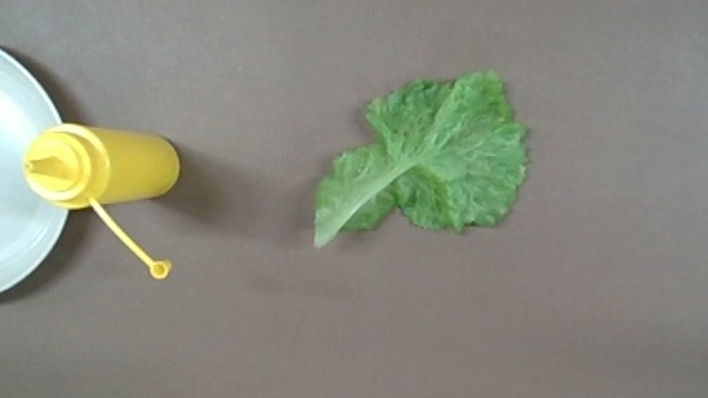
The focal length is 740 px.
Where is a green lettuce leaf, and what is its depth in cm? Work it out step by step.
Pixel: (444, 160)
Edges: (333, 166), (524, 145)
Span in the image = sqrt((524 - 333)^2 + (166 - 145)^2) = 192 px
True span: about 14.0 cm
Distance = focal length * true span / span in the image = 740 * 14.0 / 192 = 54.0 cm
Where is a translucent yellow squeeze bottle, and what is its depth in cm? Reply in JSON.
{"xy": [80, 166], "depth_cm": 40.0}
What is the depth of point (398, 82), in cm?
54.2
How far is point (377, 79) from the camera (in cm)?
54.1
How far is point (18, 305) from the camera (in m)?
0.566
